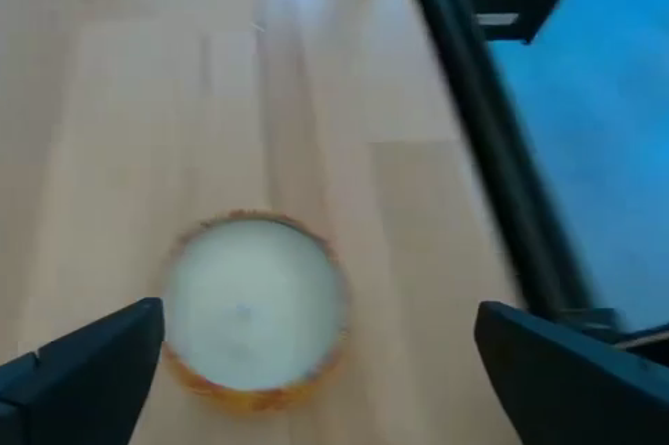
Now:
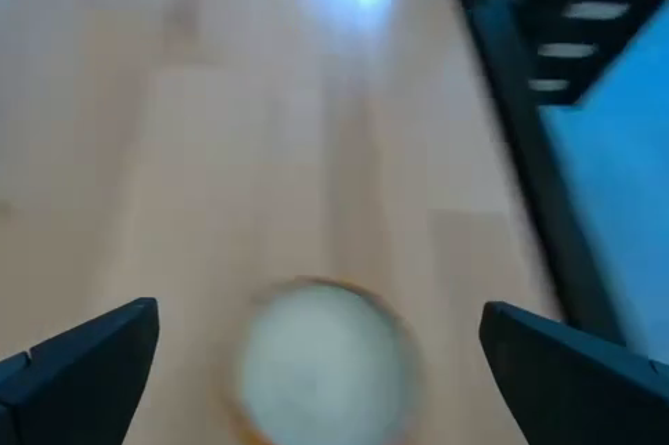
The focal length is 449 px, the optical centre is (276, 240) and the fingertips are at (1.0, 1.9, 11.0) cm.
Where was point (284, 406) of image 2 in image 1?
[214, 343]
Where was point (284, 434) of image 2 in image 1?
[214, 368]
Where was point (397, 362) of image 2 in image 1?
[328, 286]
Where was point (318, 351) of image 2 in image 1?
[247, 284]
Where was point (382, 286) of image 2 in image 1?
[316, 214]
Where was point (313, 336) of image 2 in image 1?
[241, 270]
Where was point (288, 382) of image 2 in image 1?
[217, 317]
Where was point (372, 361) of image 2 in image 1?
[303, 288]
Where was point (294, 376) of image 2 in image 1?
[223, 311]
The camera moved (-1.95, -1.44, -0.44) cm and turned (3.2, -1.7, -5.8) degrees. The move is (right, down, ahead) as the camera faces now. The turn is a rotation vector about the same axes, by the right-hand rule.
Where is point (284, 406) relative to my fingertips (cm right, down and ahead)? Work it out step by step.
In image 1: (214, 343)
Lens distortion: small
Corrected for the turn = (214, 343) rotated by (-3.2, 1.7, 5.8) degrees = (215, 363)
Shift in x = 215 − 284 = -69 px
Pixels from centre = 215 − 276 = -61 px
Depth = (focal length × move right − pixels from centre × move ahead) / shift = (449 × (-1.95) − (-61) × (-0.44)) / (-69) = (-875.55 − 26.84) / (-69) = -902.39 / (-69) = 13.1 cm
Right of the camera = (x − centre x) × depth / focal length = (284 − 276) × 13.1 / 449 = 0.2 cm
Down from the camera = (y − centre y) × depth / focal length = (406 − 240) × 13.1 / 449 = 4.8 cm
From the fingertips = (right, down, depth) − fingertips = (0.2, 4.8, 13.1) − (1.0, 1.9, 11.0) = (-0.8, 2.9, 2.1) cm
Would the fingertips close on that exact spot? no
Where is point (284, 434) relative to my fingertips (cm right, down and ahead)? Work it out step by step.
In image 1: (214, 368)
Lens distortion: small
Corrected for the turn = (214, 368) rotated by (-3.2, 1.7, 5.8) degrees = (213, 389)
Shift in x = 213 − 284 = -71 px
Pixels from centre = 213 − 276 = -63 px
Depth = (focal length × move right − pixels from centre × move ahead) / shift = (449 × (-1.95) − (-63) × (-0.44)) / (-71) = (-875.55 − 27.72) / (-71) = -903.27 / (-71) = 12.7 cm
Right of the camera = (x − centre x) × depth / focal length = (284 − 276) × 12.7 / 449 = 0.2 cm
Down from the camera = (y − centre y) × depth / focal length = (434 − 240) × 12.7 / 449 = 5.5 cm
From the fingertips = (right, down, depth) − fingertips = (0.2, 5.5, 12.7) − (1.0, 1.9, 11.0) = (-0.8, 3.6, 1.7) cm
Would the fingertips close on that exact spot? no
